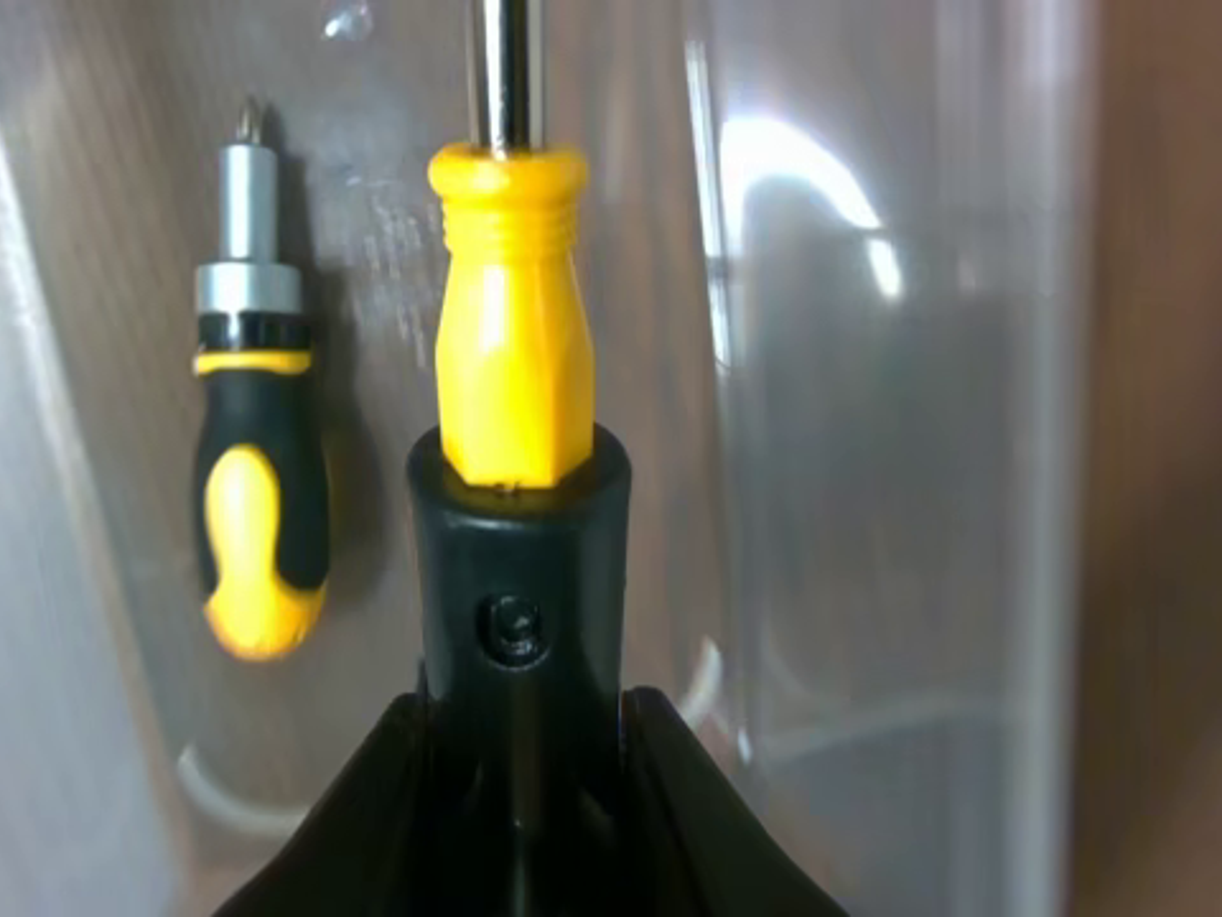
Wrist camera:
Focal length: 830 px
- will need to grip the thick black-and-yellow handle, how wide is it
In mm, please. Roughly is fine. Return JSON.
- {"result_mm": 28}
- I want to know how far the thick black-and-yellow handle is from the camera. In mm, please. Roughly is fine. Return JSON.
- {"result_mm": 178}
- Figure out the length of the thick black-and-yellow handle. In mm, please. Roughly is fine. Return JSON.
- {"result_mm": 76}
